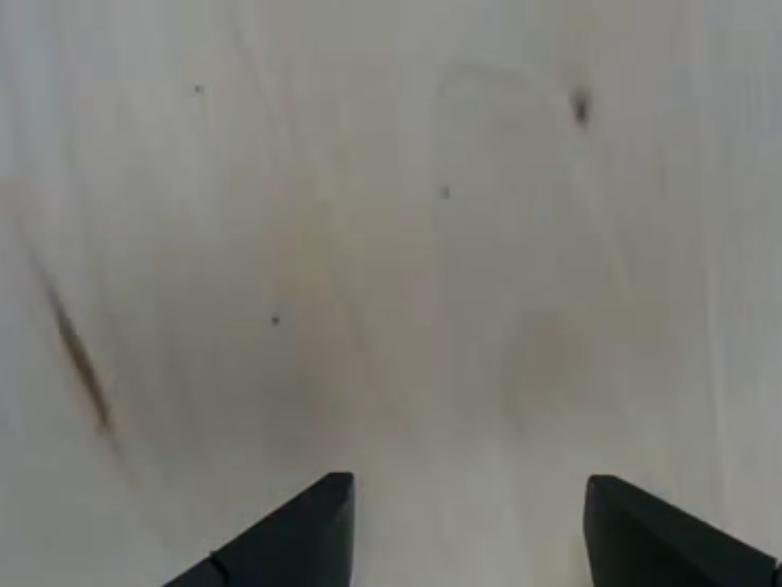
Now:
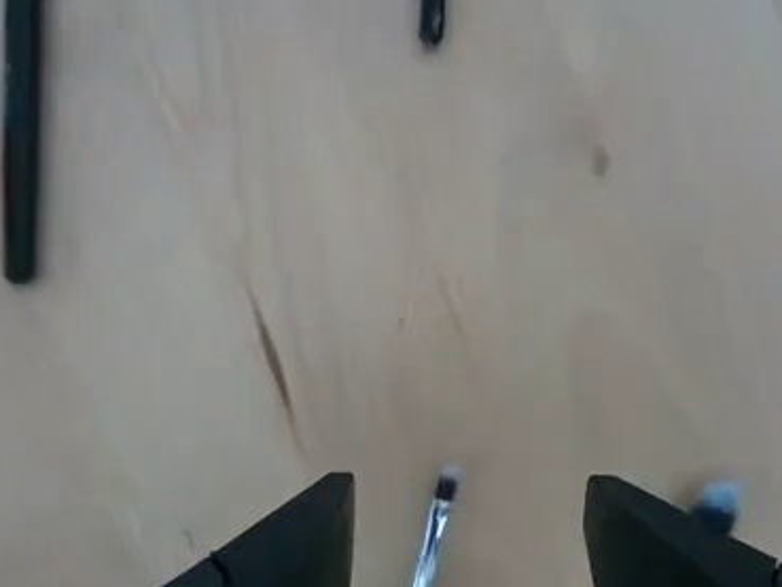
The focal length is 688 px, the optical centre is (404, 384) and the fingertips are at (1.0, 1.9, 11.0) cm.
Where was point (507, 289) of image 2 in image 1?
[430, 276]
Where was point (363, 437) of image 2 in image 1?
[217, 453]
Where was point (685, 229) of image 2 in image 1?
[675, 213]
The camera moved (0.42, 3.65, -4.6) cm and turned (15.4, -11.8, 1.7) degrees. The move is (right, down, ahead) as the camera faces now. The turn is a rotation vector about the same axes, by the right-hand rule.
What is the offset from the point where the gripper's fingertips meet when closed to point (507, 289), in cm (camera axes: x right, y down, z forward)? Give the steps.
In image 1: (430, 276)
Lens distortion: small
Without the rotation = (430, 276) rotated by (-15.4, 11.8, -1.7) degrees = (575, 459)
Shift in y = 459 - 289 = 170 px
Pixels from centre = 459 - 384 = 75 px
Depth = (focal length * move down - pixels from centre * move ahead) / shift = (688 * 3.65 - 75 * (-4.6)) / 170 = (2511.2 - (-345)) / 170 = 2856.2 / 170 = 16.8 cm
Right of the camera = (x - centre x) * depth / focal length = (507 - 404) * 16.8 / 688 = 2.5 cm
Down from the camera = (y - centre y) * depth / focal length = (289 - 384) * 16.8 / 688 = -2.3 cm
Offset = (right, down, depth) - fingertips = (2.5, -2.3, 16.8) - (1.0, 1.9, 11.0) = (1.5, -4.2, 5.8) cm
Between the fingers? no
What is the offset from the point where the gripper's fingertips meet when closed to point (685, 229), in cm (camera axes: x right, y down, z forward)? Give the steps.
In image 1: (675, 213)
Lens distortion: small
Without the rotation = (675, 213) rotated by (-15.4, 11.8, -1.7) degrees = (841, 383)
Shift in x = 841 - 685 = 156 px
Pixels from centre = 841 - 404 = 437 px
Depth = (focal length * move right - pixels from centre * move ahead) / shift = (688 * 0.42 - 437 * (-4.6)) / 156 = (288.96 - (-2010.2)) / 156 = 2299.16 / 156 = 14.7 cm
Right of the camera = (x - centre x) * depth / focal length = (685 - 404) * 14.7 / 688 = 6.0 cm
Down from the camera = (y - centre y) * depth / focal length = (229 - 384) * 14.7 / 688 = -3.3 cm
Offset = (right, down, depth) - fingertips = (6.0, -3.3, 14.7) - (1.0, 1.9, 11.0) = (5.0, -5.2, 3.7) cm
Between the fingers? no
